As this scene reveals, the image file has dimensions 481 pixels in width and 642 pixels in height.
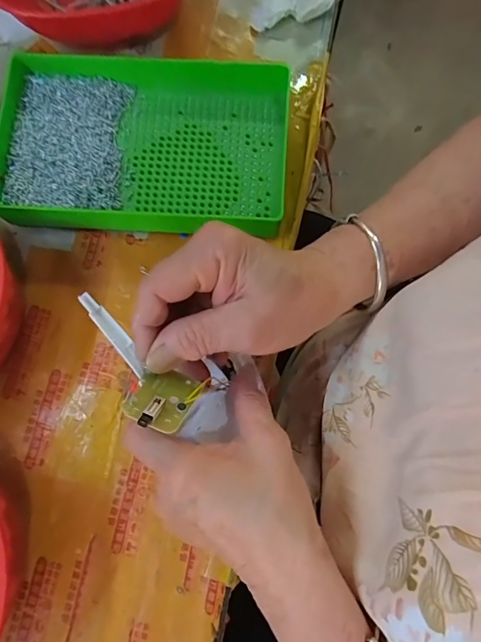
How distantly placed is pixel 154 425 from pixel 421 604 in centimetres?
14.7

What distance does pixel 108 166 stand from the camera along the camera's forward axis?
36.4 cm

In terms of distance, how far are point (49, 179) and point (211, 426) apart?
0.256 meters

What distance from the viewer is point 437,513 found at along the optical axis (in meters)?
0.179

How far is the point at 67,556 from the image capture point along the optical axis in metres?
0.295

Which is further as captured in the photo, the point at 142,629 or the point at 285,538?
the point at 142,629

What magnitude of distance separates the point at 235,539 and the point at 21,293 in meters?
0.277

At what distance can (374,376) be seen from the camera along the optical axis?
0.869ft

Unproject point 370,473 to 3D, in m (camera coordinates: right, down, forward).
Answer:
(0.080, 0.095, 0.243)

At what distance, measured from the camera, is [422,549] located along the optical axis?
179 millimetres

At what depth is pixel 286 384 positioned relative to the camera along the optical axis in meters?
0.367

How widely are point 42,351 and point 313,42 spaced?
0.387 meters

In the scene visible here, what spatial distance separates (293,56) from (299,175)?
0.418ft

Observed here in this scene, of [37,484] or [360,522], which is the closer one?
[360,522]

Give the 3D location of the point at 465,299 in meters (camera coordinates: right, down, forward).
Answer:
(0.110, -0.010, 0.199)

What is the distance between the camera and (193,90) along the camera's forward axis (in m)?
0.388

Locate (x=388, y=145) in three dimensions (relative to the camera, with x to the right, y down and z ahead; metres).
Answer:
(0.452, -0.528, 1.284)

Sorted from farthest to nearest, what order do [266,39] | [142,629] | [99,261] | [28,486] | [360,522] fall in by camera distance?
[266,39]
[99,261]
[28,486]
[142,629]
[360,522]

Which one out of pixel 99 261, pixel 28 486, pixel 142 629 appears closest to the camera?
pixel 142 629

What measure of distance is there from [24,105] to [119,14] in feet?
0.364

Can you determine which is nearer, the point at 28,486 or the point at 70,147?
the point at 28,486

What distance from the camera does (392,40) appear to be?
1311mm

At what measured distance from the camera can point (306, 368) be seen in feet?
1.164
